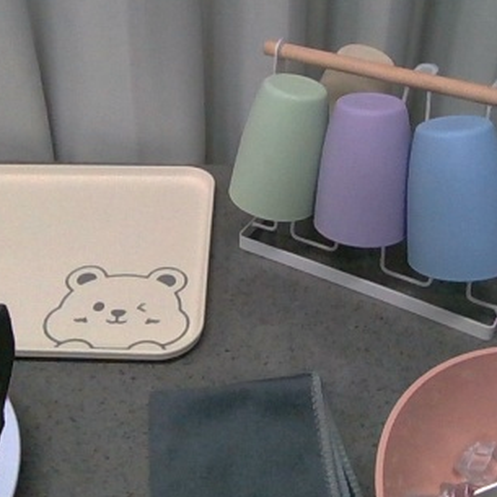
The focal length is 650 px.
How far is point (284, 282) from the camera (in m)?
0.56
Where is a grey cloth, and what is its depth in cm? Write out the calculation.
Pixel: (246, 461)
Edge pixels: (148, 483), (349, 463)
Apparent size = sqrt((349 - 148)**2 + (483 - 463)**2) = 202 px
True size ~ 12.3 cm
Distance from the camera = focal length * true size / apparent size = 650 * 12.3 / 202 = 39.6 cm
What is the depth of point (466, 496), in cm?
34.3
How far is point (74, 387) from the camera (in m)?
0.47
